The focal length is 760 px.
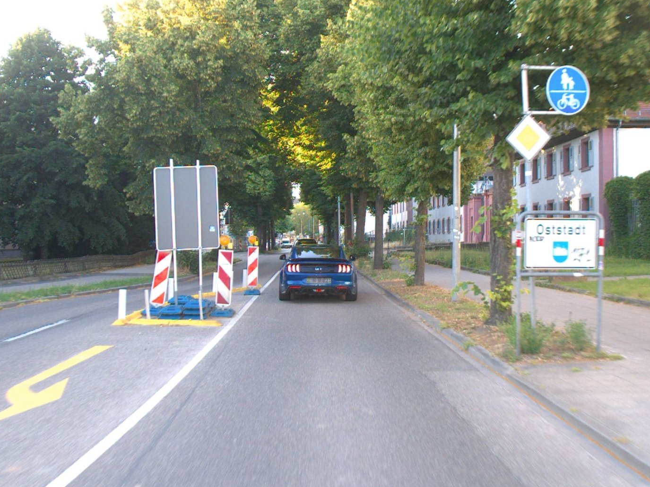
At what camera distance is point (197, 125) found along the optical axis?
103ft

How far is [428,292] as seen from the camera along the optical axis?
19.6 m

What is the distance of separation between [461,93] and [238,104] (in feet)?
74.7

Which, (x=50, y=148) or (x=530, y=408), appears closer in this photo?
(x=530, y=408)

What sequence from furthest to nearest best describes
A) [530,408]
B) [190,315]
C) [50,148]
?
[50,148] → [190,315] → [530,408]

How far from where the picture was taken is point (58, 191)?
40.7 meters

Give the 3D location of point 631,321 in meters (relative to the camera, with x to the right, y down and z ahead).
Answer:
(4.94, 1.20, 12.18)

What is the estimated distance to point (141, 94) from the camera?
30.2 metres

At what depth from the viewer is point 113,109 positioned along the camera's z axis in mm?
31924

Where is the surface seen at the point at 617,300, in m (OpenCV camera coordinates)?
(6.02, 1.12, 15.61)

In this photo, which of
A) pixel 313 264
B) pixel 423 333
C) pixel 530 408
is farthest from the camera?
pixel 313 264

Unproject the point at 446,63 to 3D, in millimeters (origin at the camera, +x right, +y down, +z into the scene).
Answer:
(1742, -2447, 10820)

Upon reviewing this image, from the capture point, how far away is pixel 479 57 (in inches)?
427

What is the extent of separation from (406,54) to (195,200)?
592 cm

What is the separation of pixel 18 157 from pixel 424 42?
34049 mm

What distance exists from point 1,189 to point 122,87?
14895mm

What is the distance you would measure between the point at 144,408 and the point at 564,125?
8.35 metres

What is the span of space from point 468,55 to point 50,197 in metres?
33.7

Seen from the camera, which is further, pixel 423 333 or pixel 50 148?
pixel 50 148

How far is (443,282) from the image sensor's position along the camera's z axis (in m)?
23.1

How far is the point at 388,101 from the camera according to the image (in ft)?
64.2

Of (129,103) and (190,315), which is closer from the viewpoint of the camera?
(190,315)

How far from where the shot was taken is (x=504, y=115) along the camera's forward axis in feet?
36.9
